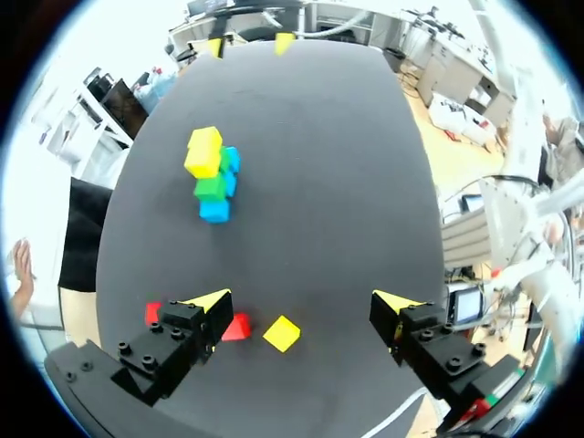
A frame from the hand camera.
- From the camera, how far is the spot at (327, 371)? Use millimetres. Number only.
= 201
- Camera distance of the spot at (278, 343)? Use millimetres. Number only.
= 189
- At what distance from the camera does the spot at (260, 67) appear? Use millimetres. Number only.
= 384
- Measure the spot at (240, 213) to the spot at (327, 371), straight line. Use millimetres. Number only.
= 256
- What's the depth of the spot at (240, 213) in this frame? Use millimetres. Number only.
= 266
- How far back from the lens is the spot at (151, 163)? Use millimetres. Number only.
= 298
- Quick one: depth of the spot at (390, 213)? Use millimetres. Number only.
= 264
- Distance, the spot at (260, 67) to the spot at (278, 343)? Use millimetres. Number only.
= 599
